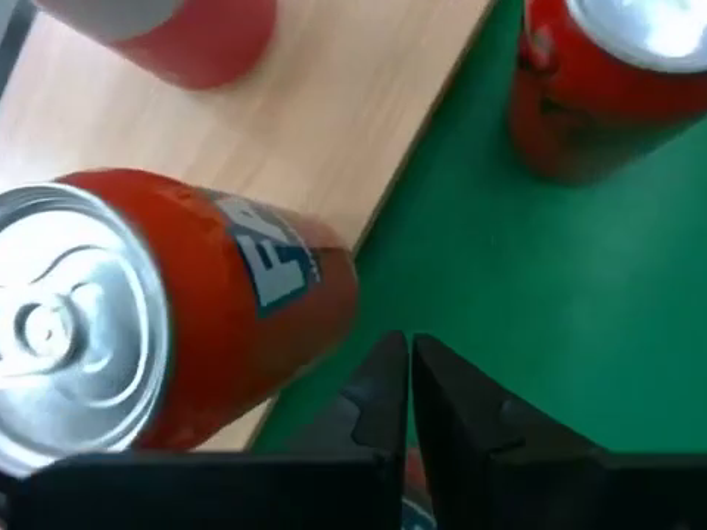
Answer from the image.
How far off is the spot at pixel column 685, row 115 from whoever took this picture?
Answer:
11.2cm
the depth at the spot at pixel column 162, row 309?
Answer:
8.3cm
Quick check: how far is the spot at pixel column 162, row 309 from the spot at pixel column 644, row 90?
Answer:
11.4cm
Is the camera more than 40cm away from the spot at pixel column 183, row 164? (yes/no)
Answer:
no
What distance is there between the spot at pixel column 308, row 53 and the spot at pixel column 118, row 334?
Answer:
15.4cm
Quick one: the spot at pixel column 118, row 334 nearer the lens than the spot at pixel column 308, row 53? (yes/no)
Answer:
yes
